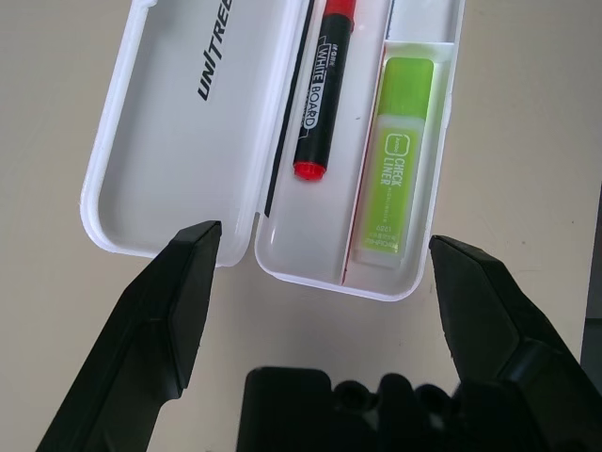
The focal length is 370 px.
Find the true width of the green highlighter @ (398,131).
Roughly 1 inch
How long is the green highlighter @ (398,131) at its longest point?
Roughly 4 inches
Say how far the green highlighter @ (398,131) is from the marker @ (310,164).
Roughly 2 inches
